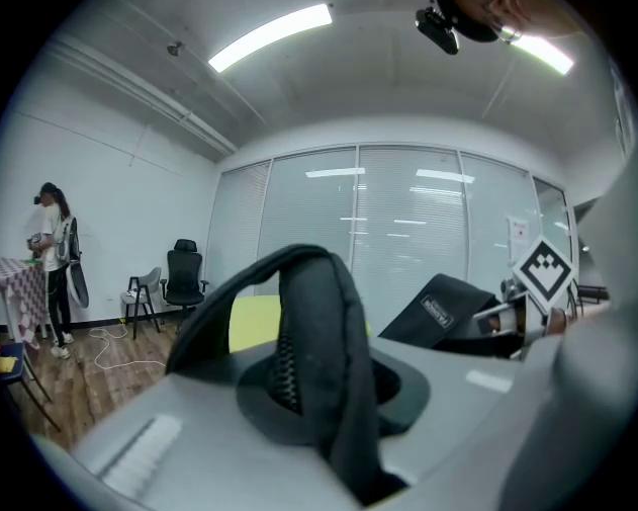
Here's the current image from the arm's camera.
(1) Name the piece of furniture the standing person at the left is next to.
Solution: A table with a checkered cloth
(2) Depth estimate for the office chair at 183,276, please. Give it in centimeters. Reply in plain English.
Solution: Judging by eye, the office chair at 183,276 is 184 centimeters from the camera.
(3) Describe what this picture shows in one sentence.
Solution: A fisheye view of a white-walled room with frosted or blind-covered glass panels, showing dark fabric items on a light grey surface up close and a person standing by a table at the left.
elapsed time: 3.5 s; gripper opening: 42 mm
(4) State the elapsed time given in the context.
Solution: 3.5 s
